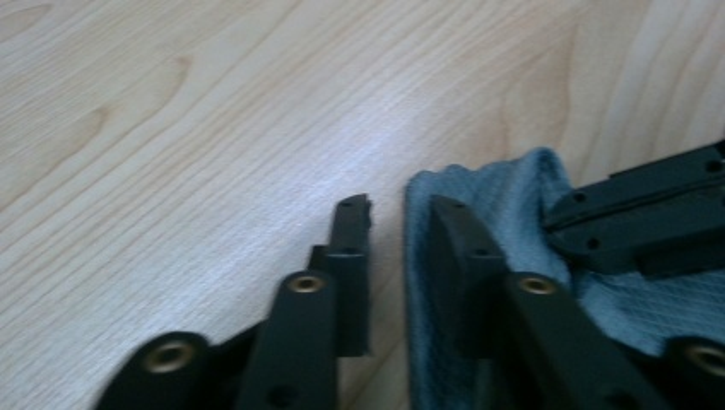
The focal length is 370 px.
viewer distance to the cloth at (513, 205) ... 93 mm
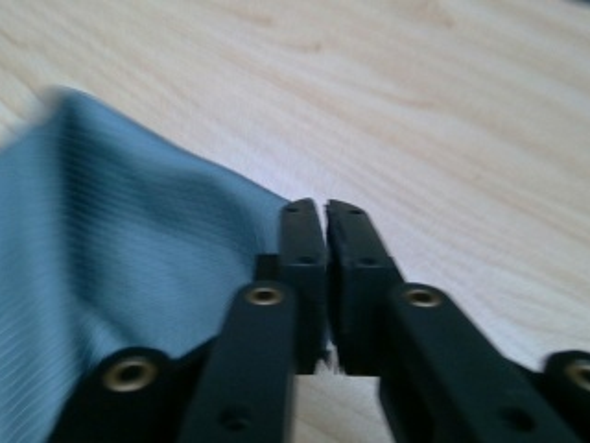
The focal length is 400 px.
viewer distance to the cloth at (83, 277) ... 141 mm
